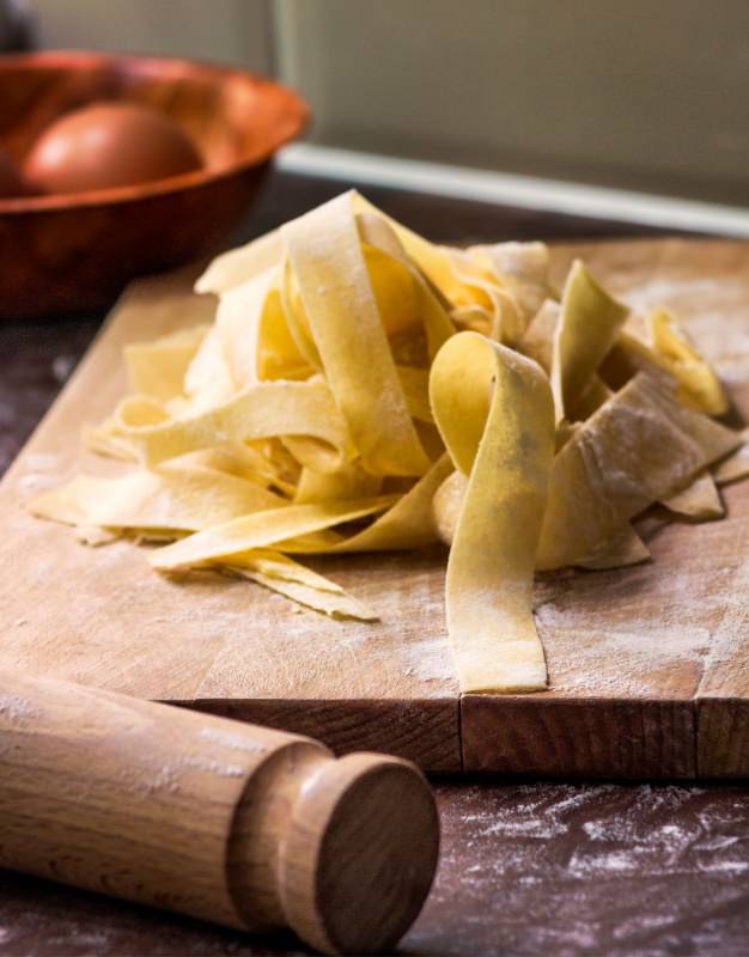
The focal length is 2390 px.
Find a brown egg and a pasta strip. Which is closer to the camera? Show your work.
Brown egg: pixel (109, 150), depth ≈ 83.8 cm
Pasta strip: pixel (494, 509), depth ≈ 59.7 cm
Comparison: 59.7 < 83.8
Closer: pasta strip
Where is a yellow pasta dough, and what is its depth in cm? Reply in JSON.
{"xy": [406, 426], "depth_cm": 62.7}
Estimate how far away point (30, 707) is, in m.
0.52
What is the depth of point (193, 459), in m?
0.66
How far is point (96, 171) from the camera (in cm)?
83.6
